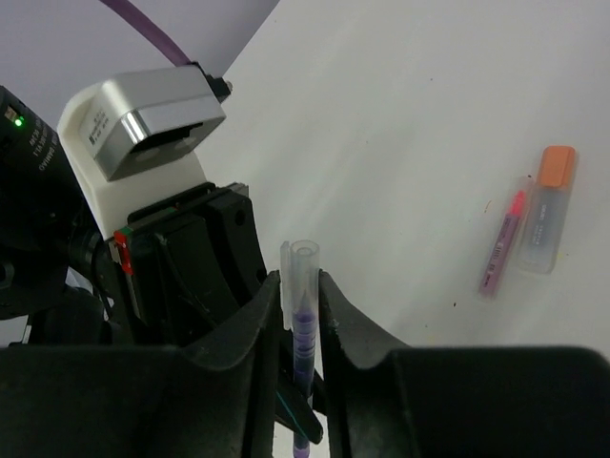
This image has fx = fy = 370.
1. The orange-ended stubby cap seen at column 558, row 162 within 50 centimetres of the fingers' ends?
yes
